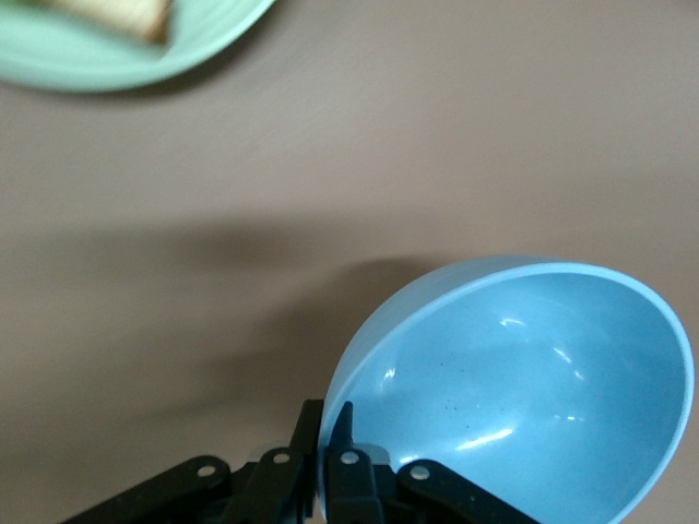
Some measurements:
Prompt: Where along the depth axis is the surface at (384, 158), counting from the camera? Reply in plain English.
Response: It's roughly 22.0 centimeters from the lens.

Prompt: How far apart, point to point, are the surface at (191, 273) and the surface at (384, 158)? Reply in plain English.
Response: Looks like 11.5 centimeters.

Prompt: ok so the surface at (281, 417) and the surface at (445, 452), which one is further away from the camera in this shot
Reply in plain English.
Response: the surface at (281, 417)

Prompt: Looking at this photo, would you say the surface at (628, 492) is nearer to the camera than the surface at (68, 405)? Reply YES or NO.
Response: YES

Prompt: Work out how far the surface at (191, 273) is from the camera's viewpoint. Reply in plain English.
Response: Estimated at 21.2 centimeters.

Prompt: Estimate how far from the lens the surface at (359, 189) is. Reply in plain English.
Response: Around 22.1 centimeters.

